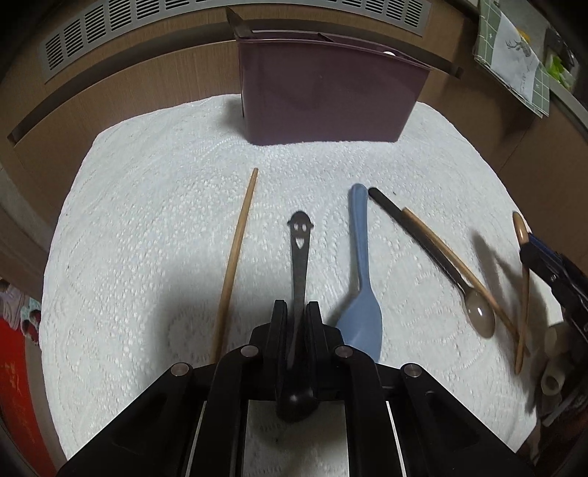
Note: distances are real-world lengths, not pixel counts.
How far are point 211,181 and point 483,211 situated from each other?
286 millimetres

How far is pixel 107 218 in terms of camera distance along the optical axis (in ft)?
0.479

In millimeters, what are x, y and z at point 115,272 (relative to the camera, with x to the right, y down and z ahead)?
(-129, 18, 125)

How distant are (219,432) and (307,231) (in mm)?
131

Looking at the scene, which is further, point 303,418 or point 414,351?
point 414,351

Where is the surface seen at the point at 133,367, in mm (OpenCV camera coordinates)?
(-98, 73, 97)

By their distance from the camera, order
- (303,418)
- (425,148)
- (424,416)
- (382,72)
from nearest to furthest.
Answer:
1. (424,416)
2. (303,418)
3. (382,72)
4. (425,148)

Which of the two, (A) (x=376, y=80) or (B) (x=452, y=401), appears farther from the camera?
(A) (x=376, y=80)

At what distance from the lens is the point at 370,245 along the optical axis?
0.154m

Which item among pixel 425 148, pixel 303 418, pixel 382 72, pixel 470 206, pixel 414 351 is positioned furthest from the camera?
pixel 425 148

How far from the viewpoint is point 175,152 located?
18.9 cm

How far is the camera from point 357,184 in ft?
0.580

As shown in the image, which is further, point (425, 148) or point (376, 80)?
point (425, 148)

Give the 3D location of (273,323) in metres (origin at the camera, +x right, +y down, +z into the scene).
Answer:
(-0.010, 0.034, 0.098)

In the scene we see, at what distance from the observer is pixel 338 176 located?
0.610ft

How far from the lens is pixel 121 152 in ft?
0.621

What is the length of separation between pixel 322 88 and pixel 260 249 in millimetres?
145

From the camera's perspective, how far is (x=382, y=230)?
0.530ft

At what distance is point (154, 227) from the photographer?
14.6 cm

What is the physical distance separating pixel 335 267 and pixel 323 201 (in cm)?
5.5

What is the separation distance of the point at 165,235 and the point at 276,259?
83 mm

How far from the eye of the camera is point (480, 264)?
0.511ft

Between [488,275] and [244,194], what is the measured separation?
0.227m
